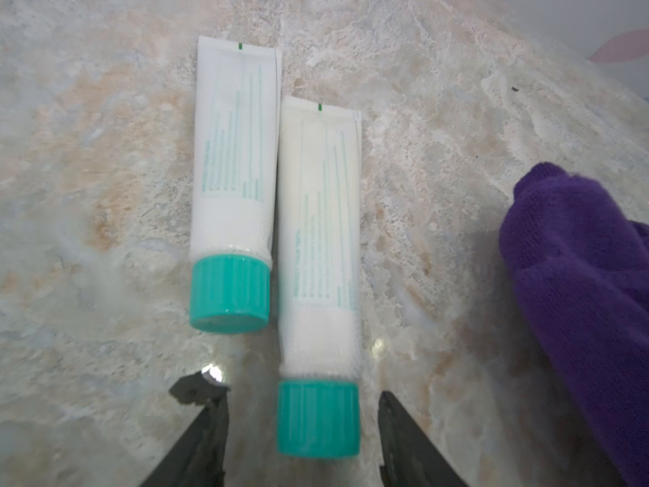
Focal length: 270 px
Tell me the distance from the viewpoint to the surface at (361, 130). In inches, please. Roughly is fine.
7 inches
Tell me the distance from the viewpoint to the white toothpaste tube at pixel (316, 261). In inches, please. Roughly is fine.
4 inches
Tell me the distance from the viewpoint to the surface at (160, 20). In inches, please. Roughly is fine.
6 inches
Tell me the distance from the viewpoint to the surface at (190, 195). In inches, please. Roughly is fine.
5 inches
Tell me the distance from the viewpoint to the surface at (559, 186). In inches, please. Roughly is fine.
5 inches
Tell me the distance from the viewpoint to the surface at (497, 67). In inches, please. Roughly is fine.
9 inches
